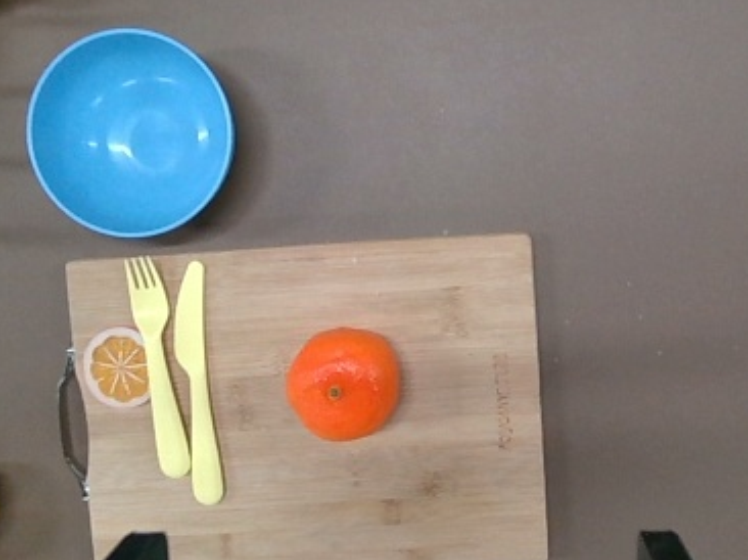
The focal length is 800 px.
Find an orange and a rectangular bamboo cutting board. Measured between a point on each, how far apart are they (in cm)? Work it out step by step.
Orange: at (342, 379), depth: about 50.3 cm
Rectangular bamboo cutting board: at (442, 491), depth: about 56.7 cm
Difference in the image plane: about 11.0 cm
Depth difference = 56.7 - 50.3 = 6.4 cm
Total distance = sqrt(difference in the image plane^2 + depth difference^2) = sqrt(11.0^2 + 6.4^2) = 12.7 cm
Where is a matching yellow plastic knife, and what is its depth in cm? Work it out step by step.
Pixel: (189, 328)
Edges: (186, 275), (207, 503)
Size in pixels = sqrt((207 - 186)^2 + (503 - 275)^2) = 229 px
Actual size: about 16.4 cm
Distance from the camera = focal length * actual size / size in pixels = 800 * 16.4 / 229 = 57.3 cm
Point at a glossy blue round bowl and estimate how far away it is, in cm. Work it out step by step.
Pixel: (129, 117)
Edges: (27, 132), (234, 132)
Size in pixels = 234 - 27 = 207 px
Actual size: about 13.1 cm
Distance from the camera = focal length * actual size / size in pixels = 800 * 13.1 / 207 = 50.6 cm
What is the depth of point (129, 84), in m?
0.544
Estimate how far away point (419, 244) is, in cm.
55.6
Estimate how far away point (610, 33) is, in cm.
55.8
